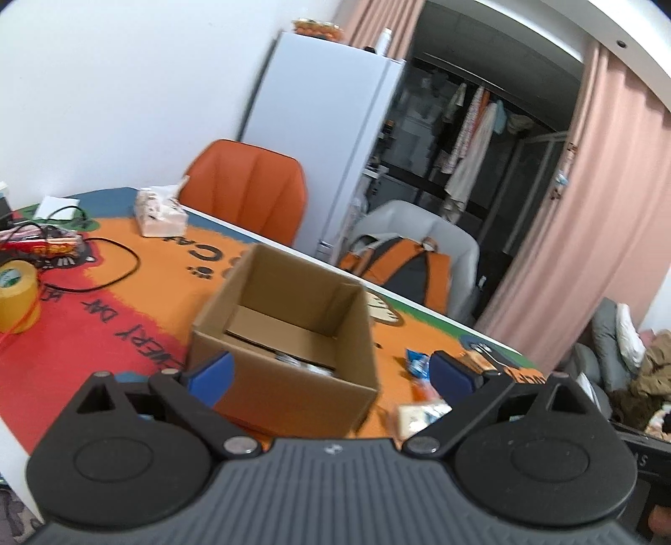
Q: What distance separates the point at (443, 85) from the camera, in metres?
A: Roughly 2.239 metres.
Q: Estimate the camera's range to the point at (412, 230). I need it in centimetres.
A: Its depth is about 107.7 centimetres.
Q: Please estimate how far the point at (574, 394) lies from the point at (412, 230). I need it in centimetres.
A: It's about 104.7 centimetres.
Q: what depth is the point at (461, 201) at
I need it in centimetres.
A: The point at (461, 201) sits about 243.6 centimetres away.
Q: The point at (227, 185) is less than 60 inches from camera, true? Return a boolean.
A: true
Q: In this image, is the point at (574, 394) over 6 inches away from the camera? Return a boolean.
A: false
